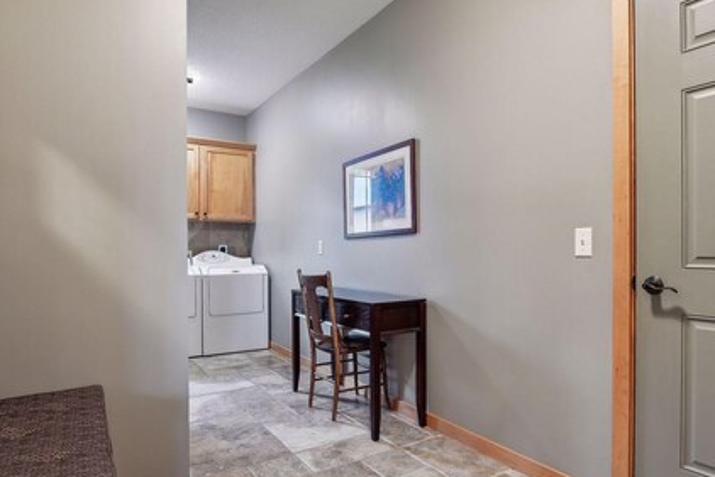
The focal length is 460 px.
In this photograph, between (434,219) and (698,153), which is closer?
(698,153)

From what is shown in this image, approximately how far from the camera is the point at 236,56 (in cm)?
403

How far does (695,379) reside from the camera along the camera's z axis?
1.59 metres

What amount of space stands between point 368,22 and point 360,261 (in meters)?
1.76

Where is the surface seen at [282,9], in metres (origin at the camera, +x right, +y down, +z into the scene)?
(-0.51, -1.57, 3.28)

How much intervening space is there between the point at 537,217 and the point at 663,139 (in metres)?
0.61

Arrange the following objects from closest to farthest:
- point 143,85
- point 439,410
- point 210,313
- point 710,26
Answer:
point 710,26
point 143,85
point 439,410
point 210,313

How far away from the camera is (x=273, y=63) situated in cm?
418

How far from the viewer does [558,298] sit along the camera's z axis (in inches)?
81.1

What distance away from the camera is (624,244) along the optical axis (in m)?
1.78

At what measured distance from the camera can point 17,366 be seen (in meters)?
1.69

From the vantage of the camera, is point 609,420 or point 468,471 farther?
point 468,471

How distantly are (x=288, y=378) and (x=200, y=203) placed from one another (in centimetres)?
228

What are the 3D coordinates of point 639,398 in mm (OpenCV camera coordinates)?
(1104, 628, 1738)

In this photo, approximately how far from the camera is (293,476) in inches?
86.7

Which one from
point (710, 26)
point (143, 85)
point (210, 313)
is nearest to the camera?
point (710, 26)

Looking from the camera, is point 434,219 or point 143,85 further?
point 434,219

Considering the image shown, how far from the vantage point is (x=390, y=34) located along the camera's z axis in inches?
126

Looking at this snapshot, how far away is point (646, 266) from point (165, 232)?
191 cm

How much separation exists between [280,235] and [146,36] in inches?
122

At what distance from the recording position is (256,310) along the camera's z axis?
5.03 meters

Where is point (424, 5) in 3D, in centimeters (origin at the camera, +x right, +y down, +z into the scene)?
(42, -143, 291)

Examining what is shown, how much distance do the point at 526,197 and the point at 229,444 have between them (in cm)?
210
